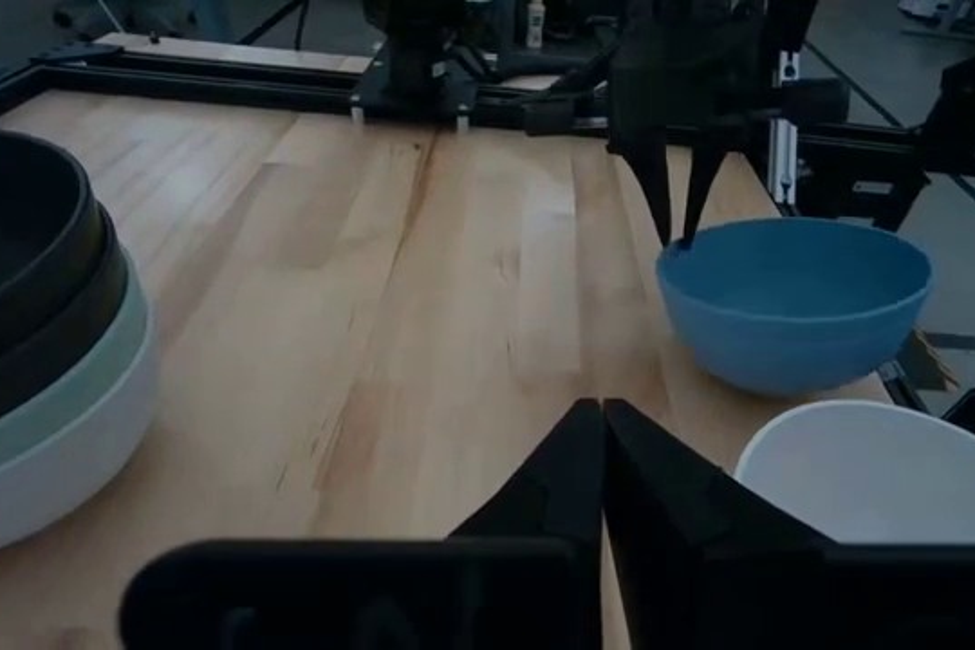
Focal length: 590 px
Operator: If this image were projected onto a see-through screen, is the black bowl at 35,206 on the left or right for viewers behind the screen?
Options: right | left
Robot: right
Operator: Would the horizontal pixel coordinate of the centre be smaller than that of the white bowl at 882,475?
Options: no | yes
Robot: yes
